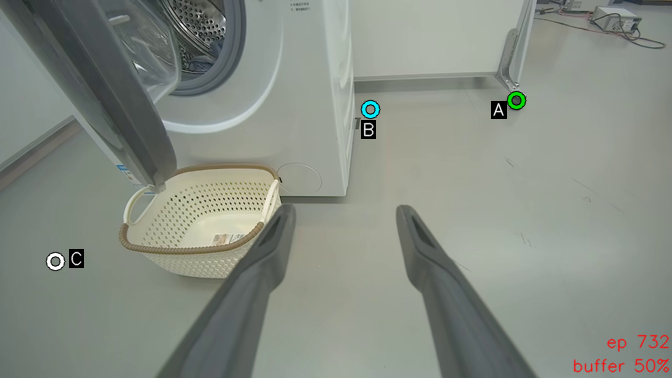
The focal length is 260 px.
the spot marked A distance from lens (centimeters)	84.5
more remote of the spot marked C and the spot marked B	spot marked B
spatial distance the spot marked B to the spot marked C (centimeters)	98.5
